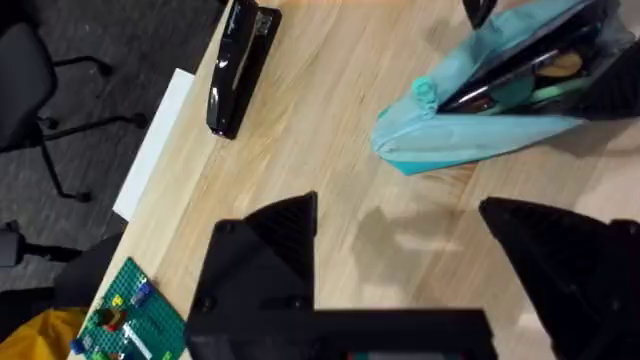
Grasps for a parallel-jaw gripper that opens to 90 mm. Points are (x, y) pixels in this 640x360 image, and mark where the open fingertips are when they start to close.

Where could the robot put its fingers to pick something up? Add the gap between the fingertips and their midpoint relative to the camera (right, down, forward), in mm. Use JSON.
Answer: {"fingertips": [[105, 295], [125, 341]], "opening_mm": 75, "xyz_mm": [-286, 190, 518]}

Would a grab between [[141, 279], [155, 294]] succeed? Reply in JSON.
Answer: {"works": true}

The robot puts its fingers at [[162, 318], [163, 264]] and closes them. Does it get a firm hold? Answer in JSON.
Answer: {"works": false, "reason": "misses"}

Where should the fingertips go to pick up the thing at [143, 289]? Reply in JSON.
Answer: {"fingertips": [[136, 283], [152, 303]]}

